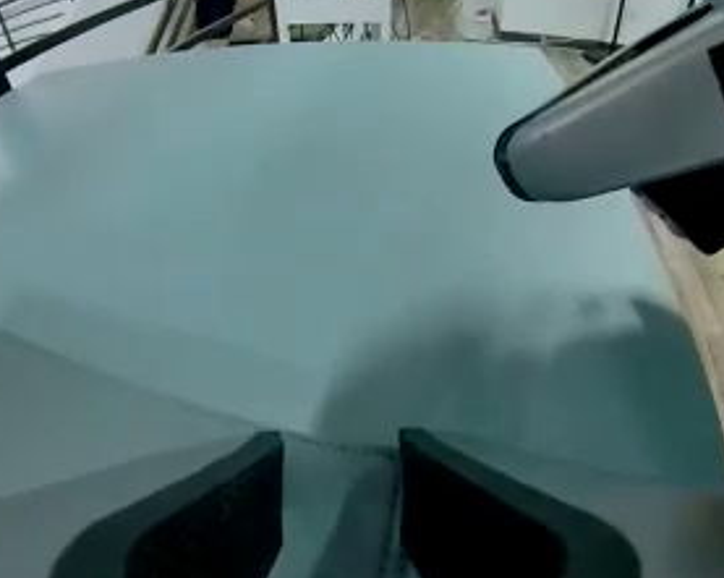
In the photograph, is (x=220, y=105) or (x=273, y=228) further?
(x=220, y=105)

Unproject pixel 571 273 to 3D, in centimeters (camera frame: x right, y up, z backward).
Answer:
(9.6, 0.5, -17.1)

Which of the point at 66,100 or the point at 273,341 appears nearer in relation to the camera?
the point at 273,341

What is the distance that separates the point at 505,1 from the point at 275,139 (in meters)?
3.254

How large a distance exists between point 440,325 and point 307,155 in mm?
150

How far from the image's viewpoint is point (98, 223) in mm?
206

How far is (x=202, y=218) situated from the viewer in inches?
8.09

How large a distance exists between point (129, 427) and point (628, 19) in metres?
3.565

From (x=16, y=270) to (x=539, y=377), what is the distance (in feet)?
0.885

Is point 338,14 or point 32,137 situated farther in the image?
point 338,14

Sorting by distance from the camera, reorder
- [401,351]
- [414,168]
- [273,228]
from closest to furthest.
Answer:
[401,351]
[273,228]
[414,168]

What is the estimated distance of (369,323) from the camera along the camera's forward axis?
0.158m

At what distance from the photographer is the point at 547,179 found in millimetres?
104

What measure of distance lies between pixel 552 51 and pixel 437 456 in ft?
11.009

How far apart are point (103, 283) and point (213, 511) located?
15.6 cm

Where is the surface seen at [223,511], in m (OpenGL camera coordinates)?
(-0.025, -0.043, -0.068)

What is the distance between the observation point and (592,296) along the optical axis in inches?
6.37

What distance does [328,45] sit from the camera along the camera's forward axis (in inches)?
16.59

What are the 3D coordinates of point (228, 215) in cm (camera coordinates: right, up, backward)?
(-7.3, 3.9, -20.6)

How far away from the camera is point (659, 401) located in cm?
12.7

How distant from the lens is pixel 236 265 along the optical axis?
0.594 feet

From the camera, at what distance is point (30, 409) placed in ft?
0.392

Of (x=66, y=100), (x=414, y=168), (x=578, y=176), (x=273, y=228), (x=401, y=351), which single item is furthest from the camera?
(x=66, y=100)
